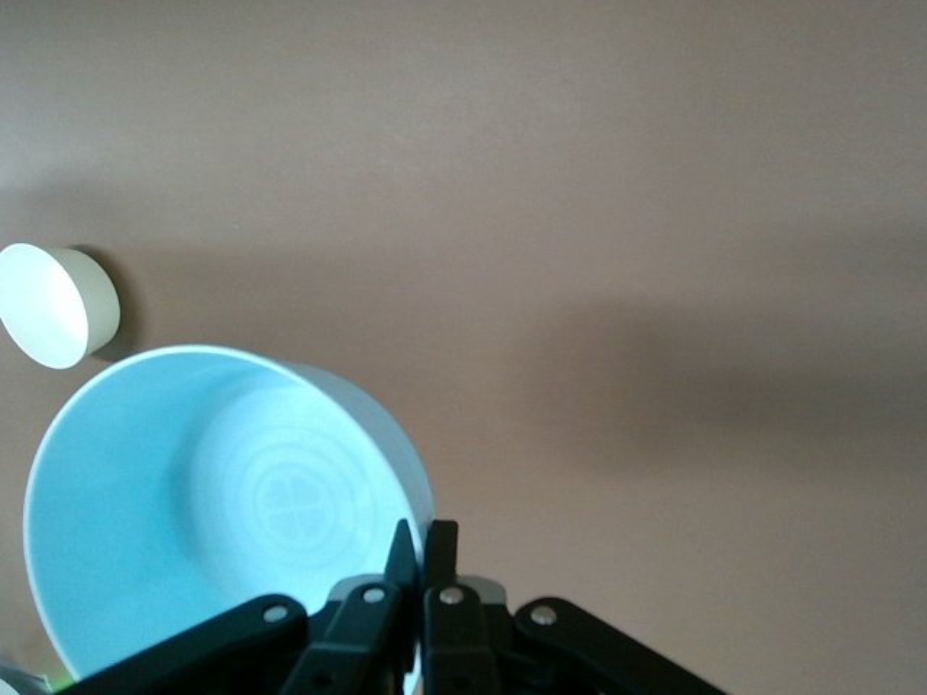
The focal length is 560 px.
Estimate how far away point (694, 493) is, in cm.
40.9
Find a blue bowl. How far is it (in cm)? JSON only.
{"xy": [203, 508], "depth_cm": 19.9}
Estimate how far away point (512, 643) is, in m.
0.109
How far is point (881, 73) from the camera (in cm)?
30.3
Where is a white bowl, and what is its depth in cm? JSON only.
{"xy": [51, 304], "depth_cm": 54.1}
